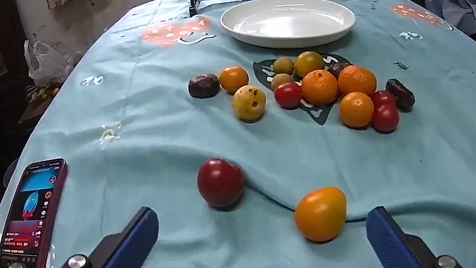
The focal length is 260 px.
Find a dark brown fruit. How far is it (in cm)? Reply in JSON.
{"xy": [204, 85], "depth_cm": 31.6}
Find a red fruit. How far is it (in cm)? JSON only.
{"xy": [220, 182], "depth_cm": 19.5}
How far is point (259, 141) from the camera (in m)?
0.26
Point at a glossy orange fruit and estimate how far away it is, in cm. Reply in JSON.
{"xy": [320, 212], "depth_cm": 16.9}
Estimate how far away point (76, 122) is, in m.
0.31
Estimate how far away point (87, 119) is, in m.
0.31
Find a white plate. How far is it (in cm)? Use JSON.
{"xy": [278, 21], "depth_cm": 48.7}
